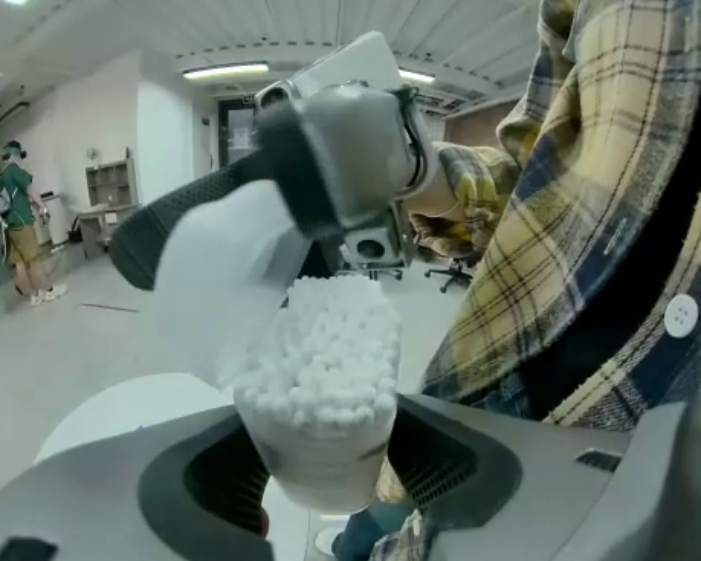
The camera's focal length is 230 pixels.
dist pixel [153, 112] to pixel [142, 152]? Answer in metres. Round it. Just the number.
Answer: 0.64
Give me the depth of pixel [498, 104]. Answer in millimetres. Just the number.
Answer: 2990
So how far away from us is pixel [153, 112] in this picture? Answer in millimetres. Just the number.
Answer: 2130
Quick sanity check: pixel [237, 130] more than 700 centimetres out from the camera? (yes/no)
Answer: No.
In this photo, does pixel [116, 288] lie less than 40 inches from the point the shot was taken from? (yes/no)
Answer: No.
